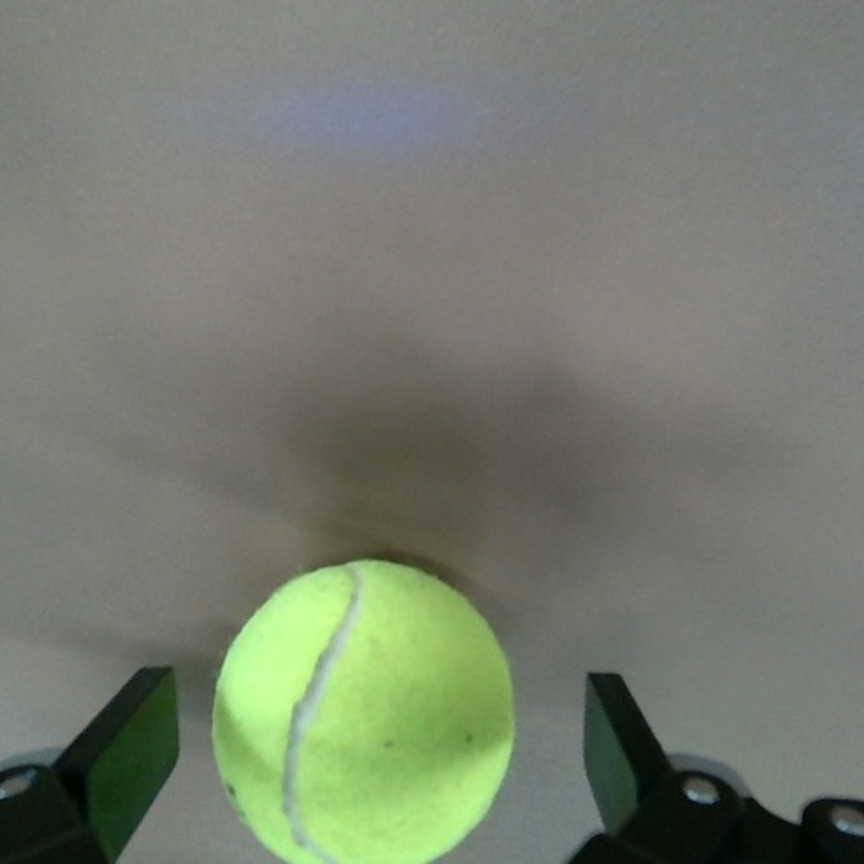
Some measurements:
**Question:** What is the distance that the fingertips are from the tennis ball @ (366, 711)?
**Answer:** Looks like 2.0 centimetres.

